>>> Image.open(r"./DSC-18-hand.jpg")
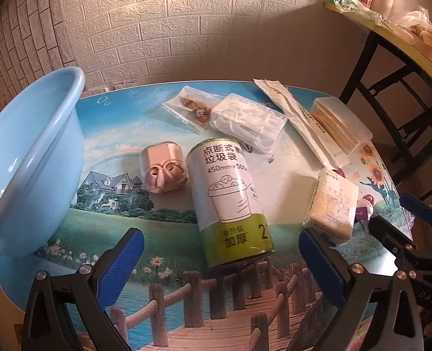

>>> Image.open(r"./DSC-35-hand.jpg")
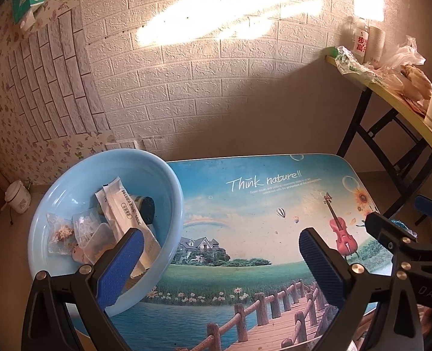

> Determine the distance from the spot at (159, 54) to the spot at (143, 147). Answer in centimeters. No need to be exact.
44
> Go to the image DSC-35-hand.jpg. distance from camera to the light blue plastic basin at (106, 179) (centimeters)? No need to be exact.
29
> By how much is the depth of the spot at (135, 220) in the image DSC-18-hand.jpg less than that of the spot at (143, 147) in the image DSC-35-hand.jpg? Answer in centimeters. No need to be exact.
66
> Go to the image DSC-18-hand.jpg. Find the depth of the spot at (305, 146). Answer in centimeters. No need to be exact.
21
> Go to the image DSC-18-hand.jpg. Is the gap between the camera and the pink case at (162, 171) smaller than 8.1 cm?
No.
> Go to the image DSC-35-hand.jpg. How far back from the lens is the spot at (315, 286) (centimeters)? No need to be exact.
20
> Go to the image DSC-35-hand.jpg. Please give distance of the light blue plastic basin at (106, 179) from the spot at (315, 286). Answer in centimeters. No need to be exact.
37
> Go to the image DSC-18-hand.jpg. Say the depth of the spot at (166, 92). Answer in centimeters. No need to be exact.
26
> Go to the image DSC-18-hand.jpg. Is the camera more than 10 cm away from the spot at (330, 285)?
No.
